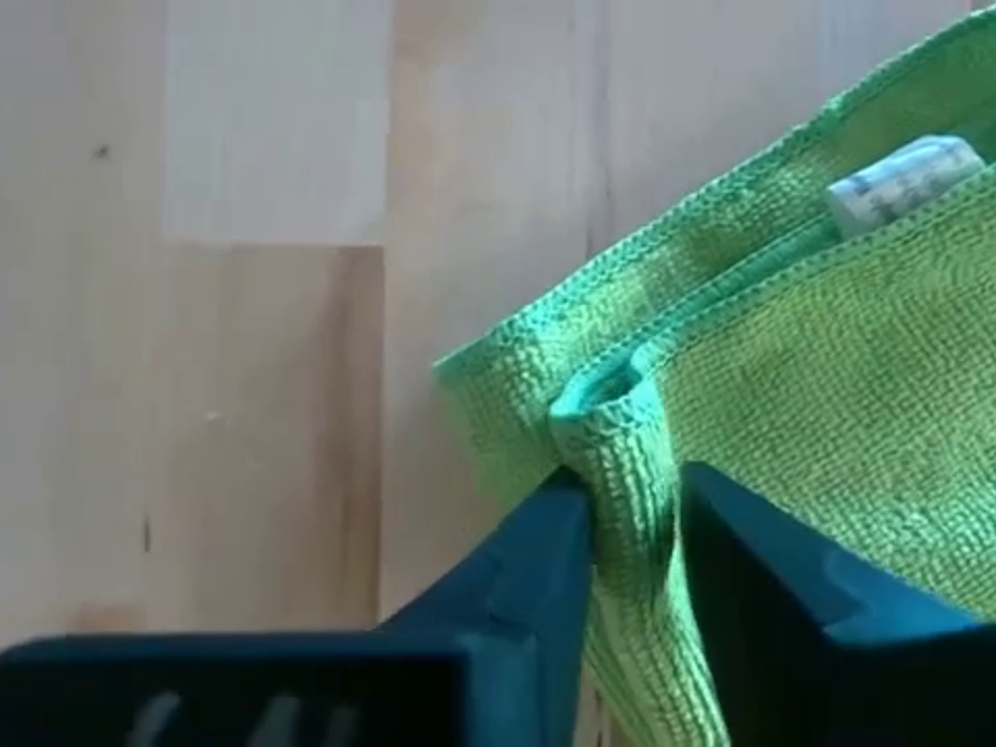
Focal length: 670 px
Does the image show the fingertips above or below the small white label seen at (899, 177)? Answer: Below.
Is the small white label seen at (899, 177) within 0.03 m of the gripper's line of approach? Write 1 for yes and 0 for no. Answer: 0
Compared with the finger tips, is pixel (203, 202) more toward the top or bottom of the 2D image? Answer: Top.
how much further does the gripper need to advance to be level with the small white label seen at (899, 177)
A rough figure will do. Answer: Approximately 3 cm.
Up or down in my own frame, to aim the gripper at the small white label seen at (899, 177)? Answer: Up.
